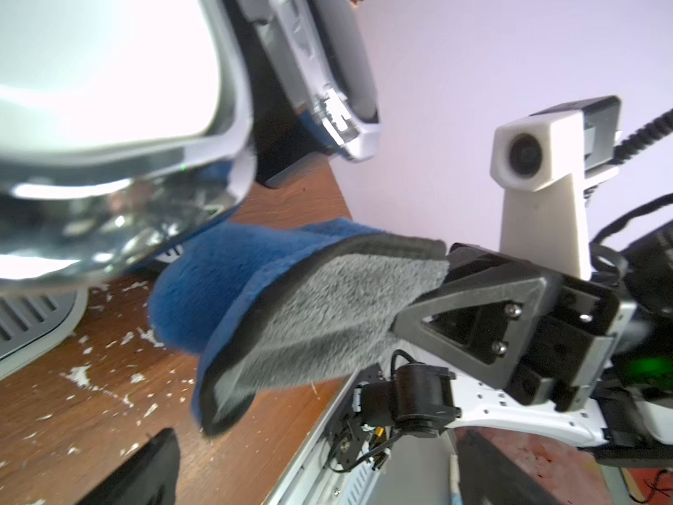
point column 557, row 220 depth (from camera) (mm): 162
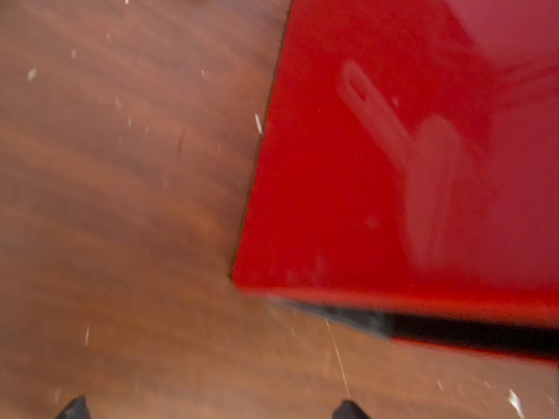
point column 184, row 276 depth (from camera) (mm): 142
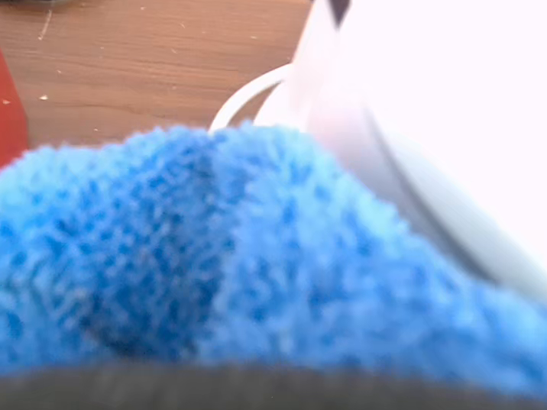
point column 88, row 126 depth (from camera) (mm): 289
